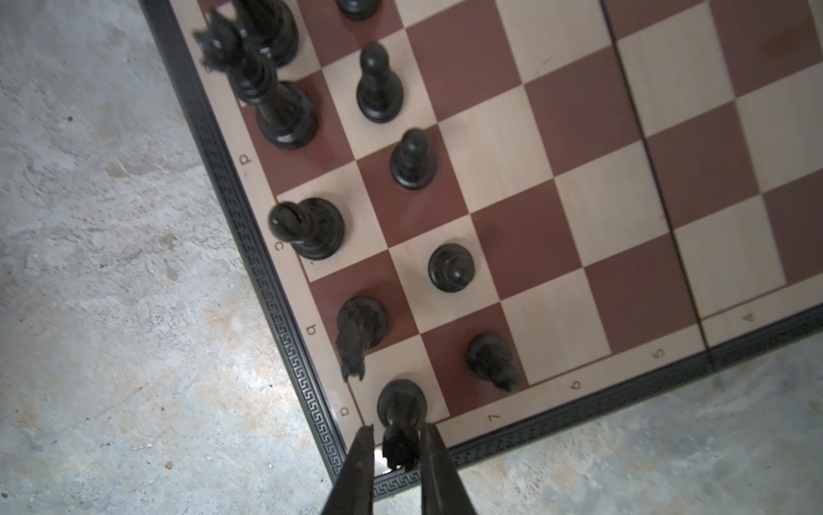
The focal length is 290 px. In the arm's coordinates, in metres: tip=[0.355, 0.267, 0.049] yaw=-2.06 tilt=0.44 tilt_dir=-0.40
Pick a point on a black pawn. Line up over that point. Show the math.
Black pawn: pixel (378, 86)
Going straight down, the gripper lands at: (394, 420)
Gap right in the image: about -0.004 m
Gap up in the image: about 0.105 m
Image right, in the arm's axes = (cos(yaw), sin(yaw)) = (cos(-2.06), sin(-2.06)) = (-0.470, -0.883)
Image up, in the arm's axes = (-sin(yaw), cos(yaw)) = (0.883, -0.470)
Move = gap right * image right + gap up * image up = -0.004 * (-0.470, -0.883) + 0.105 * (0.883, -0.470) = (0.095, -0.046) m
Goal = tip + move = (0.355, 0.267) + (0.095, -0.046) = (0.450, 0.221) m
Length of the move = sqrt(0.095^2 + (-0.046)^2) = 0.106 m
Already lined up (within 0.02 m)? 0.106 >= 0.02, so no
